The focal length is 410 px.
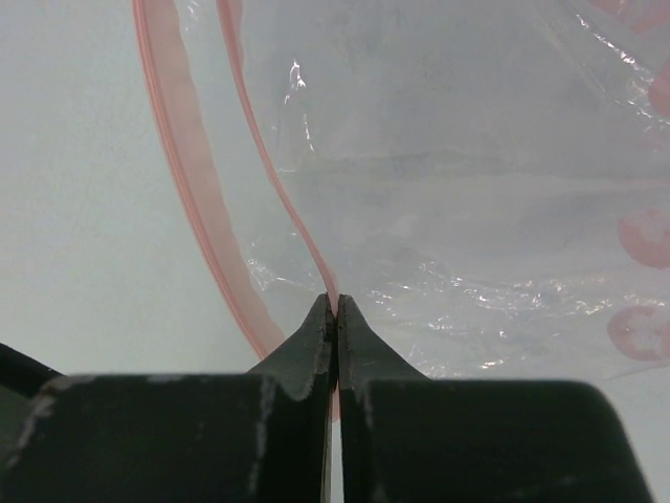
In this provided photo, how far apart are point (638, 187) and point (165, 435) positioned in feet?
0.853

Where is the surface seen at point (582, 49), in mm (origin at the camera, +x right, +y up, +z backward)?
(118, 95, -193)

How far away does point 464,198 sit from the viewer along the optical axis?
229 mm

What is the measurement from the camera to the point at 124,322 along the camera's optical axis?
28.9 centimetres

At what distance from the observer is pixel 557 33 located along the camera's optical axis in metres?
0.192

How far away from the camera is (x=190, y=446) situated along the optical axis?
0.031 metres

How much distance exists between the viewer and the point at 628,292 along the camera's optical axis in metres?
0.237

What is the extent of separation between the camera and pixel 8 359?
0.320 meters

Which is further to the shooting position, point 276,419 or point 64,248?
point 64,248

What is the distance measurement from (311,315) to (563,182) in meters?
0.174

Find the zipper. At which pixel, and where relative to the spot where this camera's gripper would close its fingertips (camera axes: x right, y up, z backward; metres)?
(188,136), offset (-0.083, 0.080, -0.081)

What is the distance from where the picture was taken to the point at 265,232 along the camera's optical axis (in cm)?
25.1

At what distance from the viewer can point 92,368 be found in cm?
31.1

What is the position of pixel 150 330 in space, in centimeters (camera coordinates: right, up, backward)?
(-13.4, -5.9, -28.9)

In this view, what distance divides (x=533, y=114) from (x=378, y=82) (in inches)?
3.19

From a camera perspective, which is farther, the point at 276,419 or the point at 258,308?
the point at 258,308

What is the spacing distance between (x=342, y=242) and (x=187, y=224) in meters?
0.097

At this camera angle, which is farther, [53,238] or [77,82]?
[53,238]
